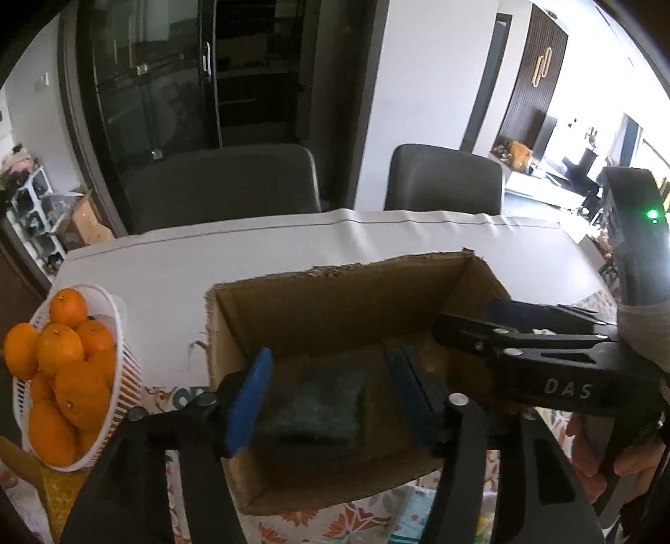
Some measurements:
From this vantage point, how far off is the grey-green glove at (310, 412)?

22 cm

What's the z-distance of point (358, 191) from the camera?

143 cm

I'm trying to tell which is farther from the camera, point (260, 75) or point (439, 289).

point (260, 75)

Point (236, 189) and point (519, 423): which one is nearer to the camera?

point (519, 423)

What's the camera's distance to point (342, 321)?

24 cm

